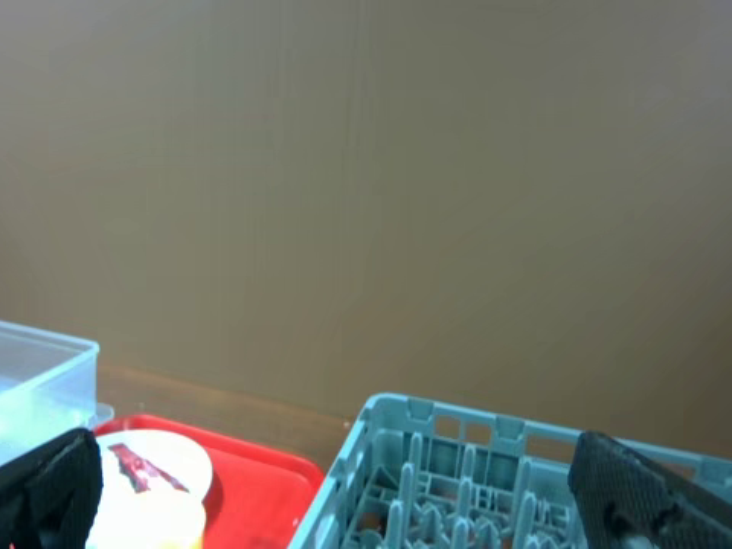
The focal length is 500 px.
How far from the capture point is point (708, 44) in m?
0.50

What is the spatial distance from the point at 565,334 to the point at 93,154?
0.69 meters

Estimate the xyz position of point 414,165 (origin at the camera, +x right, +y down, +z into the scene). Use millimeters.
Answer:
(56, -130, 594)

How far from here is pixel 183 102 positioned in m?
0.65

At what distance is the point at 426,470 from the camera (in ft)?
1.85

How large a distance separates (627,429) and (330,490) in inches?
15.64

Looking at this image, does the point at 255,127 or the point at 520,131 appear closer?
the point at 520,131

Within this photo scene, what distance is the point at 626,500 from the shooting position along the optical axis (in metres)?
0.08

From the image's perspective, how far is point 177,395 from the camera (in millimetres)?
703

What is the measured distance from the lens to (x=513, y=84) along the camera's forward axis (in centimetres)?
54.7

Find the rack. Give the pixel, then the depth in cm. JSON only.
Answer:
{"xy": [540, 473], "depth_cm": 52.7}

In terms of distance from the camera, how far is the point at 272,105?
2.029ft

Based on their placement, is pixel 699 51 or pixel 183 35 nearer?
pixel 699 51

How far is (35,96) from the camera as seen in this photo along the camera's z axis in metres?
0.70

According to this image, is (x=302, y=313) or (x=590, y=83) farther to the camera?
(x=302, y=313)

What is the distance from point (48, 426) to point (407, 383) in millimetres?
436

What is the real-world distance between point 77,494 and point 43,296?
2.798 ft

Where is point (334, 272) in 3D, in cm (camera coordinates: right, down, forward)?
(-4.2, -0.3, 65.1)
